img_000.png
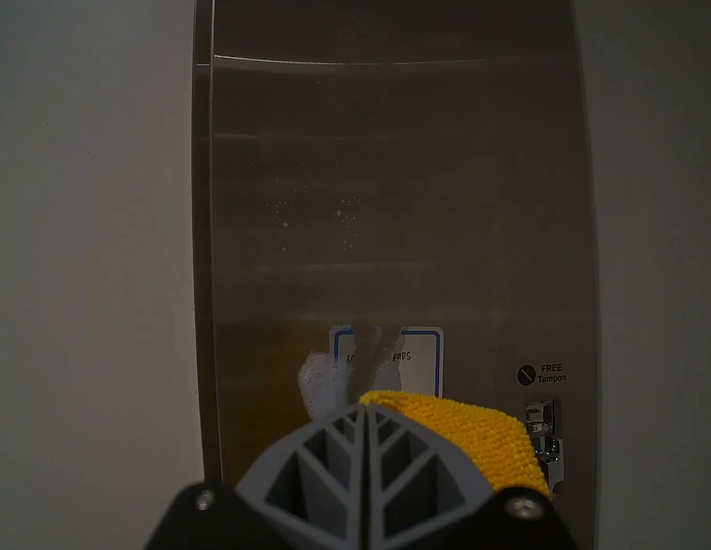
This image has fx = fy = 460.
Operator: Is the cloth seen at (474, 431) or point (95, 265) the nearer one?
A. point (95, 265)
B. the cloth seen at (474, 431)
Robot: B.
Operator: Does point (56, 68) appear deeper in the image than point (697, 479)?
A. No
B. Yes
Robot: A.
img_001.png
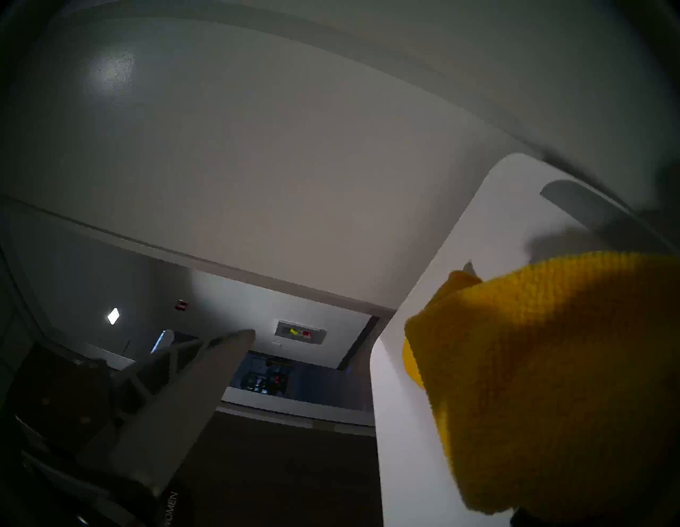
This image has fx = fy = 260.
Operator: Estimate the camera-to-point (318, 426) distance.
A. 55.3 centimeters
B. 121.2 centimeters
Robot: B.
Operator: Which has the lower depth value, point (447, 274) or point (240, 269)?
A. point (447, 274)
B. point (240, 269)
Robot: A.
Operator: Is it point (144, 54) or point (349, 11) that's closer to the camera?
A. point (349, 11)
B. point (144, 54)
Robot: A.
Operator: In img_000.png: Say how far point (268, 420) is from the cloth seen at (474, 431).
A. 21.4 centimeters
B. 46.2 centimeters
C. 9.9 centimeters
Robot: A.
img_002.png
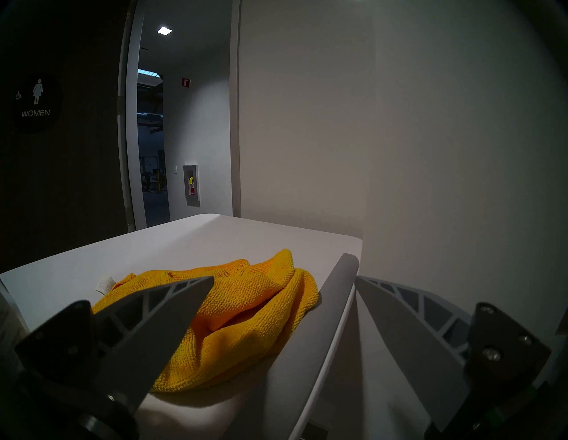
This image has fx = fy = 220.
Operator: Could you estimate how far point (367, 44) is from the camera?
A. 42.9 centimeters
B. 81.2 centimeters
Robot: A.
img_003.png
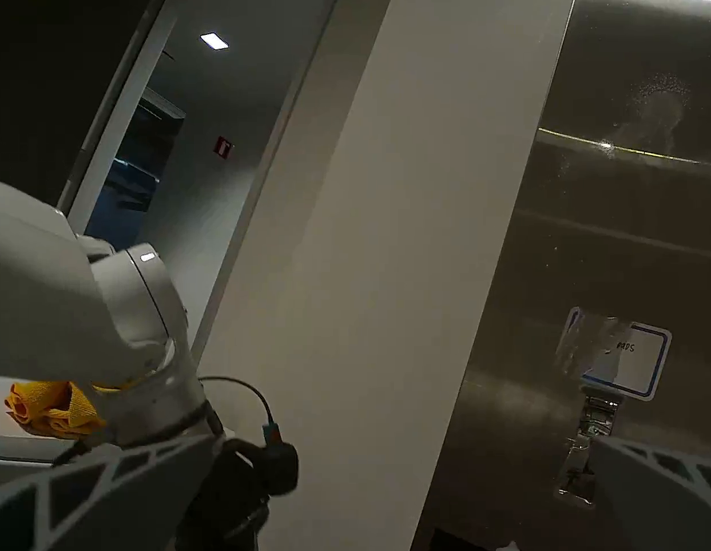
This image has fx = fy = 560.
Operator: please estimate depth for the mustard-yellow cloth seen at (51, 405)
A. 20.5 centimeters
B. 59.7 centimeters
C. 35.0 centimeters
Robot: B.
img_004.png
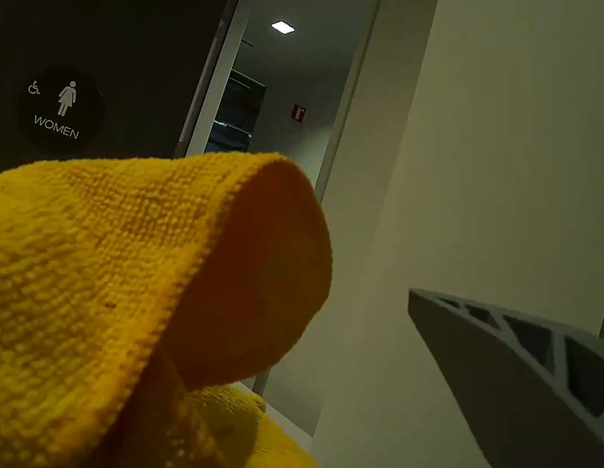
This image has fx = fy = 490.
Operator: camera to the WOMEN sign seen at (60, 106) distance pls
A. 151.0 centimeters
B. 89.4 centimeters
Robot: A.
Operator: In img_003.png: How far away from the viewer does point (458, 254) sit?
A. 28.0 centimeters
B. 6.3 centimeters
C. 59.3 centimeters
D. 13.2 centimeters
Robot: C.
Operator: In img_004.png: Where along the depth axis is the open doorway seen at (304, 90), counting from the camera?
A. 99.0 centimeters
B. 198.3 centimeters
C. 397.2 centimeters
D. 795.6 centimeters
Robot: C.
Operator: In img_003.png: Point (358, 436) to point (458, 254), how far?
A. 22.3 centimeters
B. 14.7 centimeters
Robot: A.
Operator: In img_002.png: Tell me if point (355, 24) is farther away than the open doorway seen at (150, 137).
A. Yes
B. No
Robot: B.
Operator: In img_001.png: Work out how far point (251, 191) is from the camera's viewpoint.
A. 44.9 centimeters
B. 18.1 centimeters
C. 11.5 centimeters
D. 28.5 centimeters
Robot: A.
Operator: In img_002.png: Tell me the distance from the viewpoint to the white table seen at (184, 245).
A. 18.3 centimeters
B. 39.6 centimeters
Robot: B.
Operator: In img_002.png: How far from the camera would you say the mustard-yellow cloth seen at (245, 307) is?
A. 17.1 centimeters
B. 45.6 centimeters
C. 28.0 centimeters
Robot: A.
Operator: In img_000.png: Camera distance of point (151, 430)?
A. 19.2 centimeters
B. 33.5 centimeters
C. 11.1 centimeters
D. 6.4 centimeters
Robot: B.
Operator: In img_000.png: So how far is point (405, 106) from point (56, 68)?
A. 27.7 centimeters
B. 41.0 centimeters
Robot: A.
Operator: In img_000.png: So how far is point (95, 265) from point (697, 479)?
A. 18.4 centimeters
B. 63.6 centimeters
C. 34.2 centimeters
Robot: B.
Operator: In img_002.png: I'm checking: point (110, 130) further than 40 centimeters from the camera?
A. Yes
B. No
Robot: A.
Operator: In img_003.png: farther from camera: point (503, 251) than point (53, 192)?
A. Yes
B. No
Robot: B.
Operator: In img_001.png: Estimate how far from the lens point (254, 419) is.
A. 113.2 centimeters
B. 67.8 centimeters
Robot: A.
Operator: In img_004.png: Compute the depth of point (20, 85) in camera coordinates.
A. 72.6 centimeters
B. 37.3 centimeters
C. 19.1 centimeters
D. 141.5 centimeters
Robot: D.
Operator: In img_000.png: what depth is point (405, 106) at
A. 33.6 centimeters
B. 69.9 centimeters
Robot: A.
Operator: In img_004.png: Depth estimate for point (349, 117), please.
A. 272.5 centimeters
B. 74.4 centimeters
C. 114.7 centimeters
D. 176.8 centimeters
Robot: C.
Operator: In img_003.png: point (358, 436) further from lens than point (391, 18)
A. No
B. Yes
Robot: A.
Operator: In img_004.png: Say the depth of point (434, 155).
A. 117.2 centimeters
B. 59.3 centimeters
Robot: B.
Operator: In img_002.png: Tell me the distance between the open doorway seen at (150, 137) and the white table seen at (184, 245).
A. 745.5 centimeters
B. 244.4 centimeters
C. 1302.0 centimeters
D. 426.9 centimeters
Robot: D.
